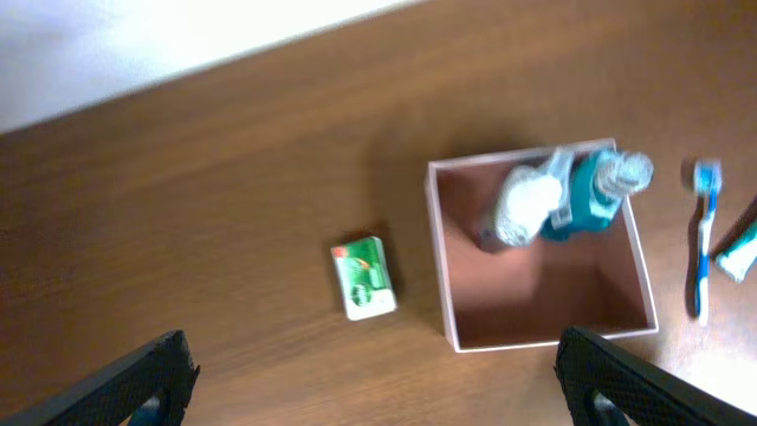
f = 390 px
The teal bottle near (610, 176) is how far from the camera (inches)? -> about 12.2 inches
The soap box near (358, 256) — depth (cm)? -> about 45.6 centimeters
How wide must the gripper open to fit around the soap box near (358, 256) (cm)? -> about 5.7 centimeters
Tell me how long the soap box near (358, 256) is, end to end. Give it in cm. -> about 8.8 centimeters
